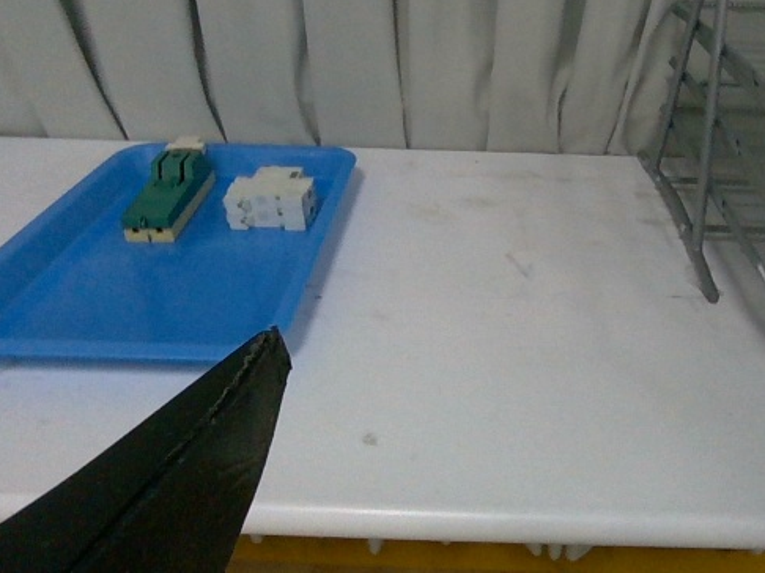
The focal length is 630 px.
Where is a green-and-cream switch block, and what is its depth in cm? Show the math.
Location: (167, 191)
Endpoints: (148, 183), (196, 210)
Size in the image = √((196 − 148)² + (210 − 183)²) = 55 px
Real size ≈ 5.3 cm
Distance = focal length × real size / size in the image = 630 × 5.3 / 55 = 60.7 cm
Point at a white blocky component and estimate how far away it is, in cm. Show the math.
Location: (271, 199)
Endpoints: (224, 196), (315, 200)
Size in the image = √((315 − 224)² + (200 − 196)²) = 91 px
Real size ≈ 8.5 cm
Distance = focal length × real size / size in the image = 630 × 8.5 / 91 = 58.8 cm
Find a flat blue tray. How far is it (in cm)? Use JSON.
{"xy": [66, 306], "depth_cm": 50.7}
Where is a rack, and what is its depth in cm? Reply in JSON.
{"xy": [705, 229], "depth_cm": 60.9}
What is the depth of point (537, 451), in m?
0.401
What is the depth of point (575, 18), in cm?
68.3
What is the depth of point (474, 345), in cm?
48.3
